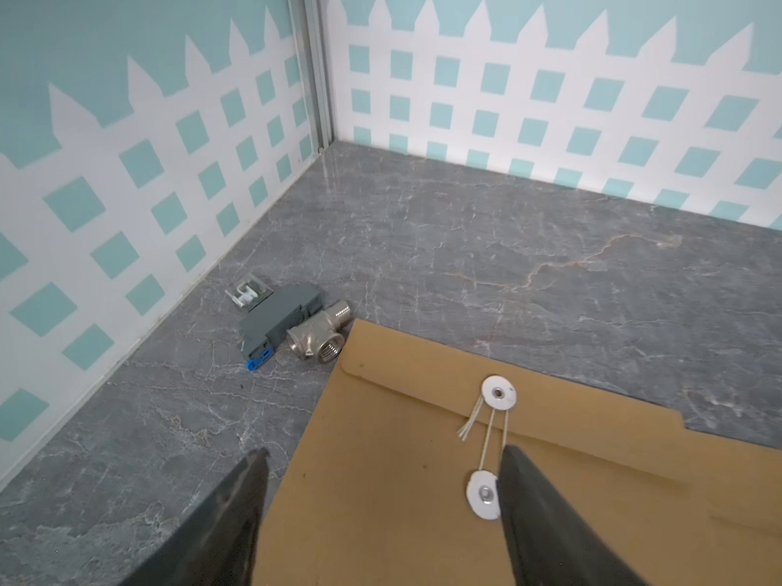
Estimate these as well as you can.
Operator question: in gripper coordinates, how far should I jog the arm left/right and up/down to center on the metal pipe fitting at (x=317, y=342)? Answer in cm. left: 4.7 centimeters / down: 5.6 centimeters
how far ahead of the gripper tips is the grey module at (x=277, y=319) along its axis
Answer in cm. 15.4 centimeters
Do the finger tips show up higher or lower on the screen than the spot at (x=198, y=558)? higher
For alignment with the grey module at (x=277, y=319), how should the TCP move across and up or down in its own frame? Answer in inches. left: 3.2 inches / down: 2.0 inches
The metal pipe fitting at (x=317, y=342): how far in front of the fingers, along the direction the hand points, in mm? 135 millimeters
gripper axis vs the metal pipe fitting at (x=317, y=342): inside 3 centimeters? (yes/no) no
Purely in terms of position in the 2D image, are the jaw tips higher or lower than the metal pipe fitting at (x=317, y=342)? lower
